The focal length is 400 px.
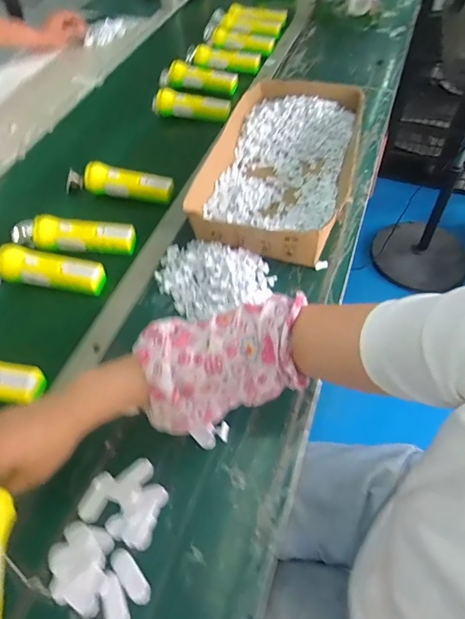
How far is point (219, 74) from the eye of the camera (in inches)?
37.93

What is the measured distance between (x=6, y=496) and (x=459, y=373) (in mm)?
379

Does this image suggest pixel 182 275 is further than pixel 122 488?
Yes

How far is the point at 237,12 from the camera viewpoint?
1.115 metres

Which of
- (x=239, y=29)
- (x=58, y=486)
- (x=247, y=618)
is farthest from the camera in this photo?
(x=239, y=29)

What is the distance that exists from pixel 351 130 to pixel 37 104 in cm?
94.0

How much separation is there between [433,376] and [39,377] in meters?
0.470

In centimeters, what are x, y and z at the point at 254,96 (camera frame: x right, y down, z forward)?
(4.5, -43.7, 80.9)

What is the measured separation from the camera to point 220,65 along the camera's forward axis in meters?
0.984

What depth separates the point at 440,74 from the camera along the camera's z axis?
142.6 centimetres

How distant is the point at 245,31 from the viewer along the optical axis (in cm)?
109.4

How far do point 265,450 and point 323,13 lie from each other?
1.325 metres

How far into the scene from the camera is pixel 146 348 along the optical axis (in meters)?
0.399

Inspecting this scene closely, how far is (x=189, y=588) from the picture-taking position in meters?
0.407

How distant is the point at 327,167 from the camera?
2.510 ft

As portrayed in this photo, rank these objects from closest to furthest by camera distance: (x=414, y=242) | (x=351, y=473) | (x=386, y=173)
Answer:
(x=351, y=473) → (x=414, y=242) → (x=386, y=173)

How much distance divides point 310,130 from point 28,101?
2.893 ft

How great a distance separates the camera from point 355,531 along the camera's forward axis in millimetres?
492

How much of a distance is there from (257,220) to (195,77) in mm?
527

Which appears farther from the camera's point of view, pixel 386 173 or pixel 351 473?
pixel 386 173

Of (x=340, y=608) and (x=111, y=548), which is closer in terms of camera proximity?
(x=111, y=548)

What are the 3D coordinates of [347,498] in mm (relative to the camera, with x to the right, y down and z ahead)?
(146, 242, 505)

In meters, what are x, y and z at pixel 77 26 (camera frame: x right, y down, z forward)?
(-0.445, -0.815, 1.138)
